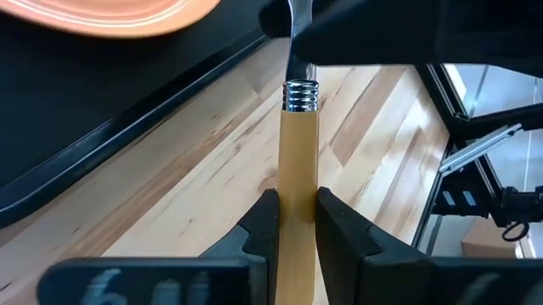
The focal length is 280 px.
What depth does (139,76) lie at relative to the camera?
22.1 centimetres

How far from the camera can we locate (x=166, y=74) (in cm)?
23.4

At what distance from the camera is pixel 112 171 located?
20.2 cm

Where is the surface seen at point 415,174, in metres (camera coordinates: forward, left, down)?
(0.462, -0.240, 0.034)

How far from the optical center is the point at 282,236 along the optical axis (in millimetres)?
100

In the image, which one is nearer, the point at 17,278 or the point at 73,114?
the point at 17,278

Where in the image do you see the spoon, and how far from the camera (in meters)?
[298, 152], 0.095 meters

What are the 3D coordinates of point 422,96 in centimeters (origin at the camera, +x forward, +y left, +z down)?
(51.8, -28.2, -11.2)

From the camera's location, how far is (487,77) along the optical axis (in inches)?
115.97

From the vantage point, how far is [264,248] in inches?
2.41

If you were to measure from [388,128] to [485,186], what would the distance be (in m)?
0.340

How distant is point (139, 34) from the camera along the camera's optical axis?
0.192m

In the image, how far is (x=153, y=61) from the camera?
0.229m

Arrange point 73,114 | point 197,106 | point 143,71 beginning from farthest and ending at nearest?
point 197,106
point 143,71
point 73,114

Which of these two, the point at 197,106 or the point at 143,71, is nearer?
the point at 143,71

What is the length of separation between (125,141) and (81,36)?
8.7 cm

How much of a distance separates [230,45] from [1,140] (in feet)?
0.631

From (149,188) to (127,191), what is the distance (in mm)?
16
